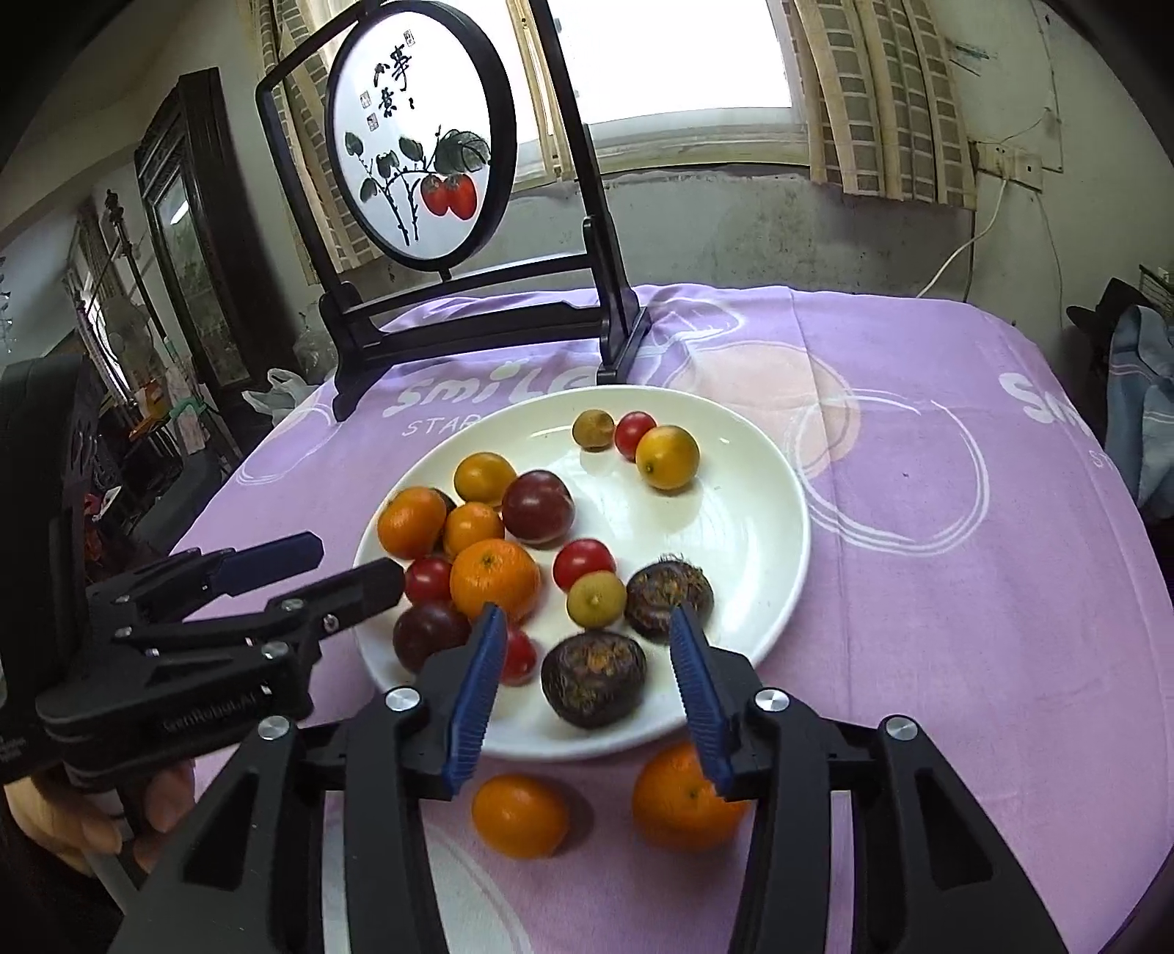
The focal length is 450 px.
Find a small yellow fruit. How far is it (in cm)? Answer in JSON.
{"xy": [666, 452], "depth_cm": 25.3}
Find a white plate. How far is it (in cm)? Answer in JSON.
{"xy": [739, 525], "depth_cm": 23.9}
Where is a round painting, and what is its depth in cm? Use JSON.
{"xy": [422, 130], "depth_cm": 27.6}
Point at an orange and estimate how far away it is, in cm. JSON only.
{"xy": [679, 809], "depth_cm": 12.8}
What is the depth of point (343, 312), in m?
0.459
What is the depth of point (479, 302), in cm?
56.3
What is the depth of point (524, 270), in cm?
37.4
